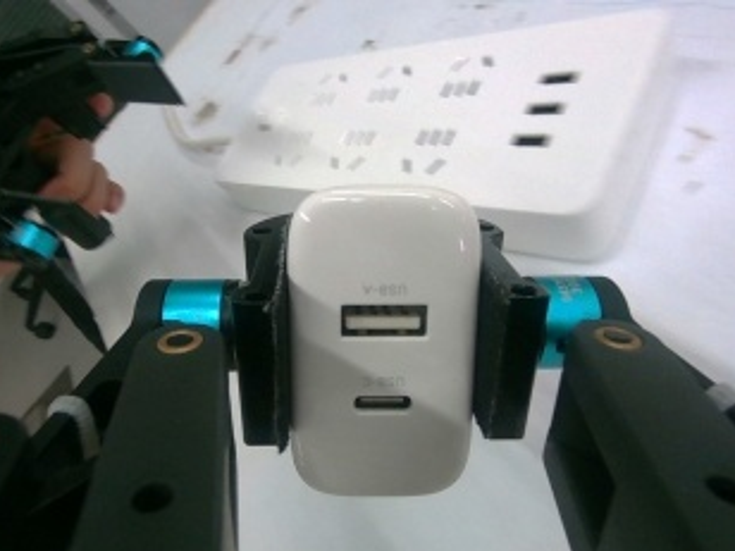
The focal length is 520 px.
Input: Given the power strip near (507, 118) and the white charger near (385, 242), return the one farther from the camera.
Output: The power strip
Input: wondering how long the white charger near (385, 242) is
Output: 5.9 centimetres
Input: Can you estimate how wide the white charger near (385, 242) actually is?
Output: 3.3 centimetres
